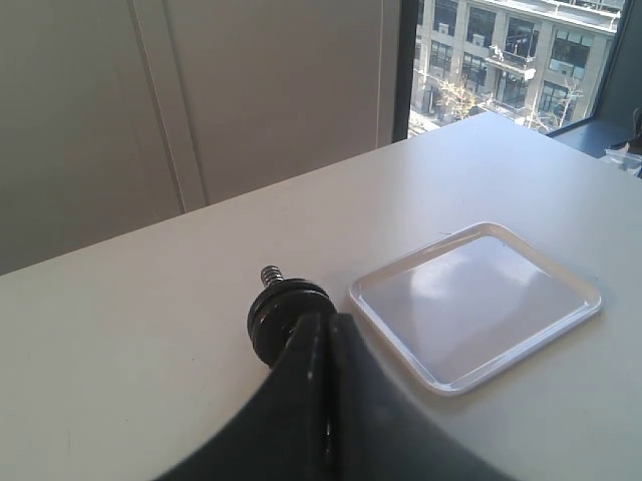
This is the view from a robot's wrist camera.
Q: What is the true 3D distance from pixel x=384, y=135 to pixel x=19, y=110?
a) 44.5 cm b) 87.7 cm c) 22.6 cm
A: b) 87.7 cm
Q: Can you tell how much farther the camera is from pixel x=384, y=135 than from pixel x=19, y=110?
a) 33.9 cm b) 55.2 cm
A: b) 55.2 cm
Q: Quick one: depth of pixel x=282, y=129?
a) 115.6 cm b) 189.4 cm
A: a) 115.6 cm
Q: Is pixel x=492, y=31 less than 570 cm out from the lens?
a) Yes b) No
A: a) Yes
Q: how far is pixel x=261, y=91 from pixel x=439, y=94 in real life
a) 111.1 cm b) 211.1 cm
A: b) 211.1 cm
